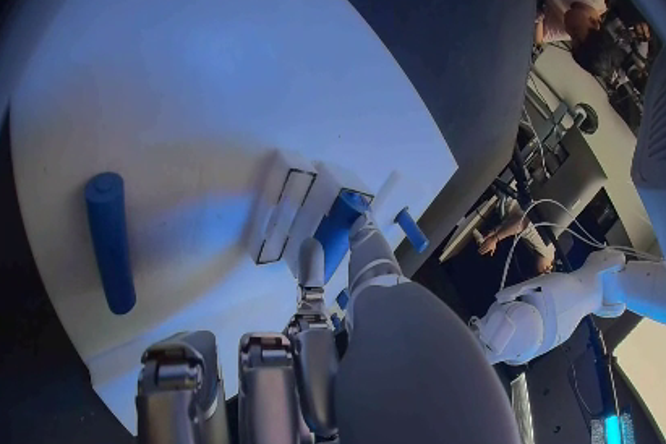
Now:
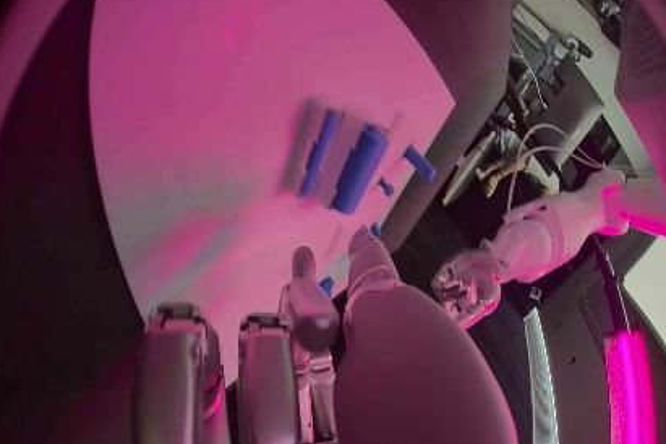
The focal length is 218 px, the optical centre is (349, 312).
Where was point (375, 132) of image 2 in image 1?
[355, 197]
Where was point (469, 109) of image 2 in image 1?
[472, 174]
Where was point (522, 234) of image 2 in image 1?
[513, 318]
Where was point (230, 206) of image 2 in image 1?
[178, 267]
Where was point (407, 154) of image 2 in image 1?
[399, 219]
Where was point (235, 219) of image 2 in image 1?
[185, 280]
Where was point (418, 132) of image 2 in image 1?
[414, 195]
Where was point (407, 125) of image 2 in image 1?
[401, 188]
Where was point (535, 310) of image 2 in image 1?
[523, 375]
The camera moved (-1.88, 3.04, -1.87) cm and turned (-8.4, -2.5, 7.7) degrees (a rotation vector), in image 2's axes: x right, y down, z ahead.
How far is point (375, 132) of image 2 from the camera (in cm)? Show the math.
Same point in image 1: (355, 197)
Lens distortion: too large to triangulate
Depth by eye ≈ 13.5 cm
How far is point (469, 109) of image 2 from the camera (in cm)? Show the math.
Same point in image 1: (472, 174)
Lens distortion: too large to triangulate
Depth by eye ≈ 32.6 cm
